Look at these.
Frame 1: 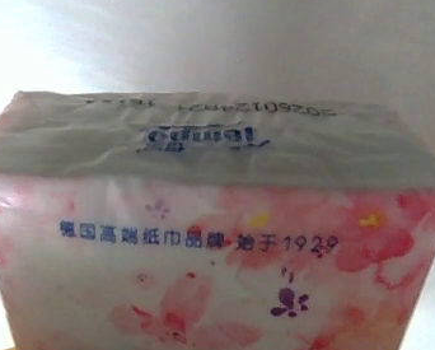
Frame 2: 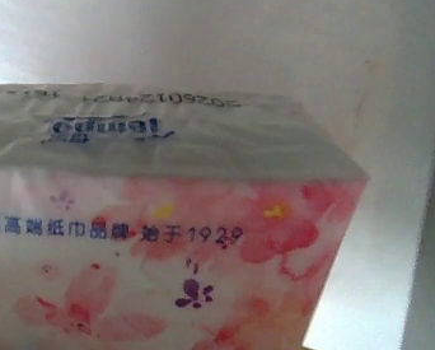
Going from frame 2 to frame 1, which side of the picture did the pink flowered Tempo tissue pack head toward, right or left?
Right
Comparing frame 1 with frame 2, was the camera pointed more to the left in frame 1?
Yes
